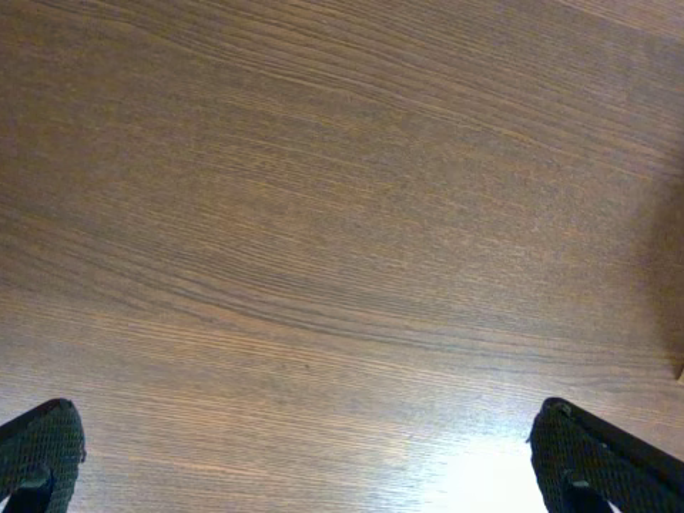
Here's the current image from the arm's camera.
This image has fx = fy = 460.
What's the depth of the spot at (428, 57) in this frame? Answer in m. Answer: 0.325 m from the camera.
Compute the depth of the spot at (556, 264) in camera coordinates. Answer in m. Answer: The depth is 0.360 m.
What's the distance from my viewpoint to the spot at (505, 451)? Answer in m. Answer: The depth is 0.362 m.
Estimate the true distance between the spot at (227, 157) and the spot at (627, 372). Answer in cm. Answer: They're about 35.2 cm apart.
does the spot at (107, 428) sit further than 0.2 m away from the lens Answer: yes
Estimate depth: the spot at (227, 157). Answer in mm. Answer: That's 298 mm.
